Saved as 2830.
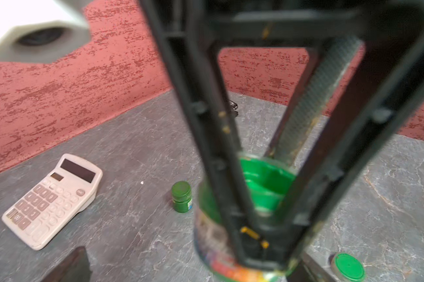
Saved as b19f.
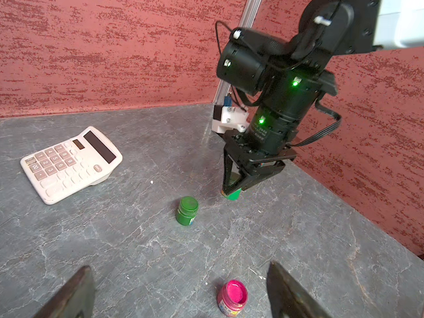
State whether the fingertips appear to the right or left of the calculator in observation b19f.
Right

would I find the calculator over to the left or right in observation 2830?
Left

